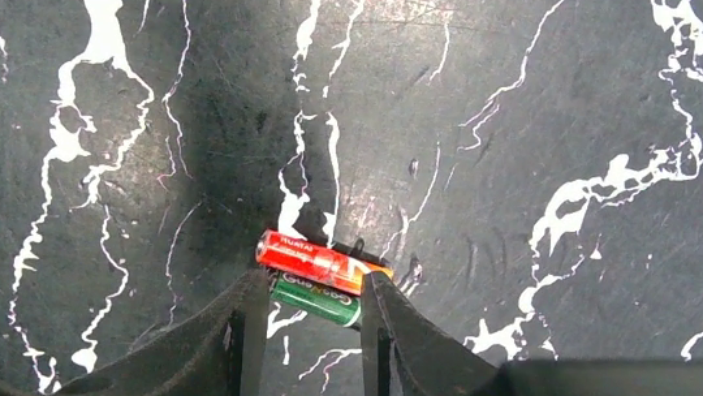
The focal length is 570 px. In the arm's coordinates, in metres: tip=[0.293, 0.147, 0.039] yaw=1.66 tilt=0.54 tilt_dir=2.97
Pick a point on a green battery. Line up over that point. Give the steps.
Green battery: at (296, 291)
Where the gripper would land: (303, 252)
Offset right in the image ~ -0.002 m
Offset up in the image ~ -0.014 m
Image right, in the arm's axes = (cos(yaw), sin(yaw)) = (cos(1.66), sin(1.66)) = (-0.089, 0.996)
Image up, in the arm's axes = (-sin(yaw), cos(yaw)) = (-0.996, -0.089)
Move = offset right * image right + offset up * image up = -0.002 * (-0.089, 0.996) + (-0.014) * (-0.996, -0.089) = (0.014, -0.001) m
New position = tip + move = (0.293, 0.147) + (0.014, -0.001) = (0.307, 0.146) m
Distance to move = sqrt(0.014**2 + (-0.001)**2) = 0.014 m
Lined up to begin with (within 0.02 m)? 0.014 < 0.02, so yes
